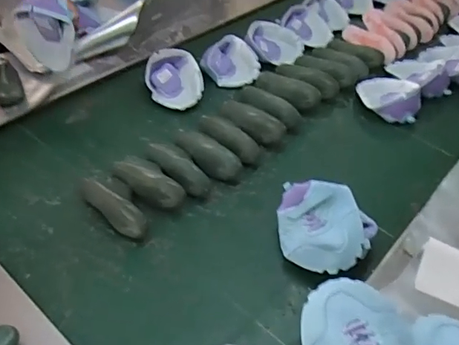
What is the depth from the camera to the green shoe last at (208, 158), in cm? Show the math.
Edges: (176, 133), (238, 176)
True span parallel to the image plane ~ 15.6 cm
Span in pixels = sqrt((238 - 176)**2 + (176 - 133)**2) = 75 px
Focal length ~ 450 px
Depth = focal length * true span / span in pixels = 450 * 15.6 / 75 = 93.6 cm
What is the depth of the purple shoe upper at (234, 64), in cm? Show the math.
Edges: (214, 43), (250, 83)
True span parallel to the image plane ~ 14.1 cm
Span in pixels = sqrt((250 - 214)**2 + (83 - 43)**2) = 54 px
Depth = focal length * true span / span in pixels = 450 * 14.1 / 54 = 117.5 cm
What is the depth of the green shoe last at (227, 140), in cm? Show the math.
Edges: (202, 116), (258, 160)
True span parallel to the image plane ~ 15.4 cm
Span in pixels = sqrt((258 - 202)**2 + (160 - 116)**2) = 71 px
Depth = focal length * true span / span in pixels = 450 * 15.4 / 71 = 97.6 cm
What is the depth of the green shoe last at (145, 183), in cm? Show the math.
Edges: (116, 161), (180, 204)
True span parallel to the image plane ~ 14.9 cm
Span in pixels = sqrt((180 - 116)**2 + (204 - 161)**2) = 77 px
Depth = focal length * true span / span in pixels = 450 * 14.9 / 77 = 87.1 cm
